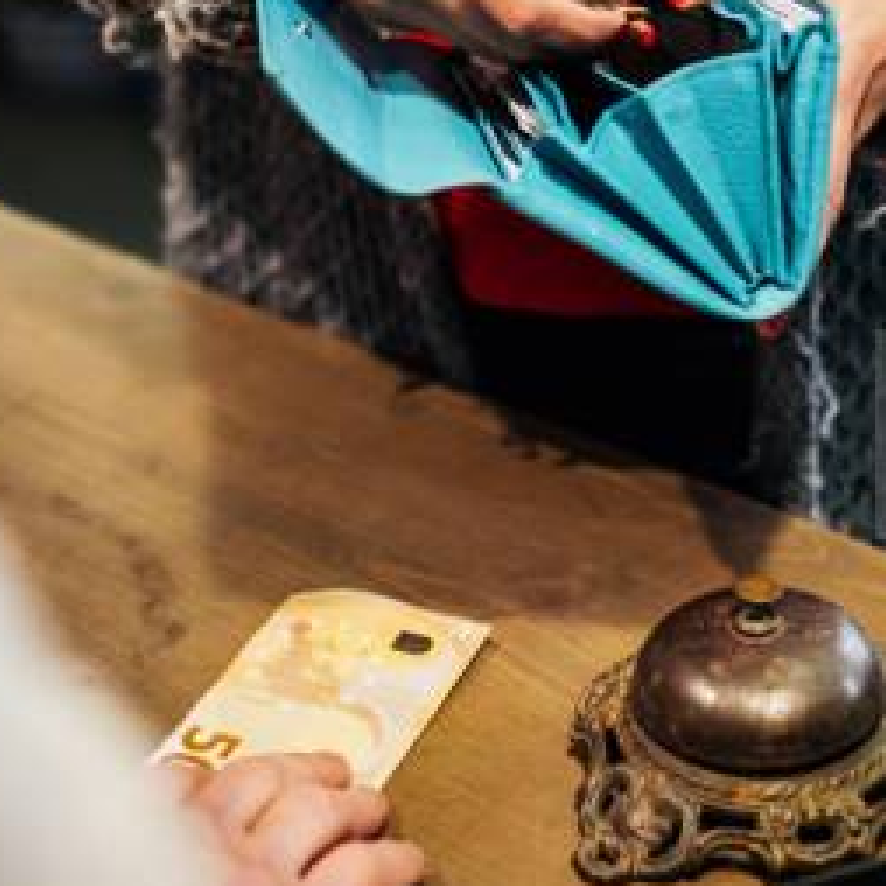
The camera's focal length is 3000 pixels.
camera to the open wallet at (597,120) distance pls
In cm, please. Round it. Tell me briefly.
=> 95cm or so.
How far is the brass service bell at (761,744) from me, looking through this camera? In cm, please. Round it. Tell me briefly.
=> 89cm or so.
